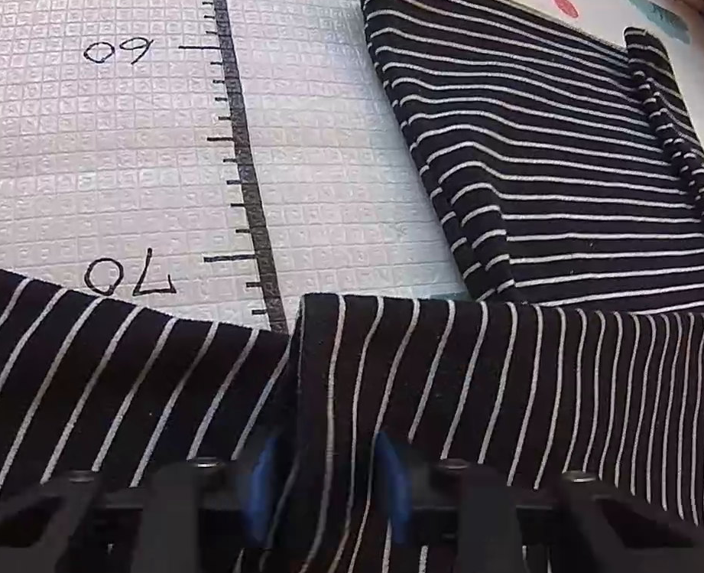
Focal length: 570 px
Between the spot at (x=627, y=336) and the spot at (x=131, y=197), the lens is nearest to the spot at (x=131, y=197).
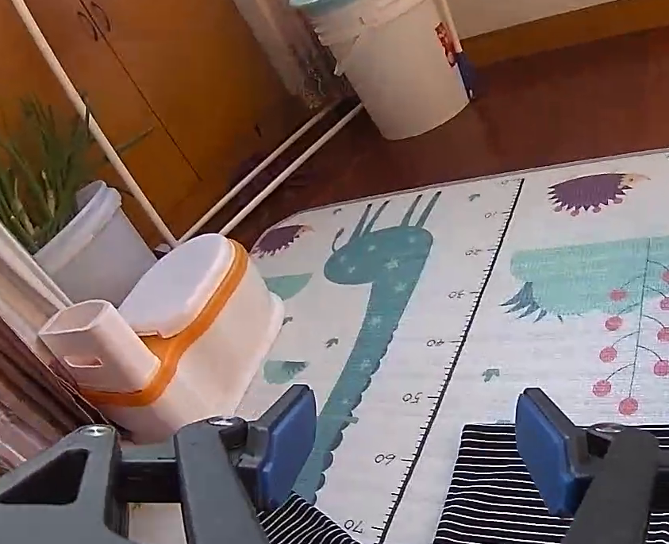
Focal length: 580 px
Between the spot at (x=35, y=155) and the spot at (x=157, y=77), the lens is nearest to the spot at (x=35, y=155).
